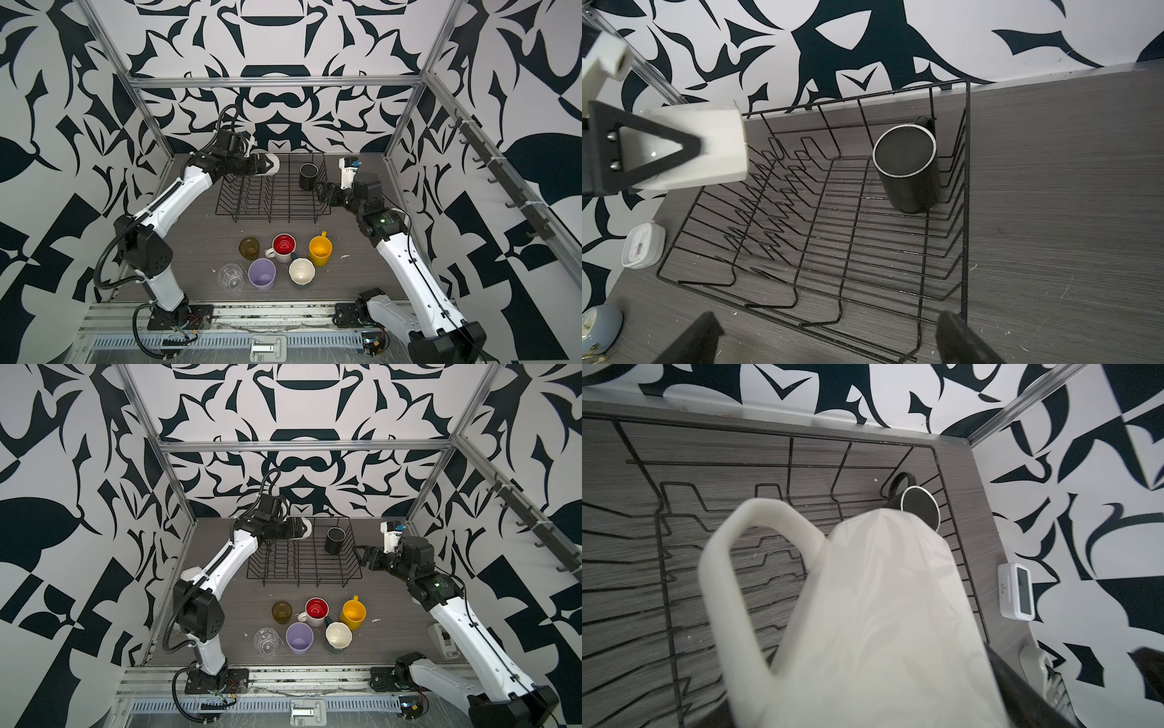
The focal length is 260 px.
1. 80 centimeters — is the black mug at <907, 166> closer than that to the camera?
yes
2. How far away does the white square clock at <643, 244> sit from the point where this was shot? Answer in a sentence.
The picture puts the white square clock at <643, 244> at a depth of 52.9 centimeters.
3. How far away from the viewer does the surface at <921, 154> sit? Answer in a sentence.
The surface at <921, 154> appears at a camera distance of 33.7 centimeters.
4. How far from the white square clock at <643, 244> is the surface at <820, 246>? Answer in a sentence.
Going straight from the surface at <820, 246> to the white square clock at <643, 244> covers 45.6 centimeters.
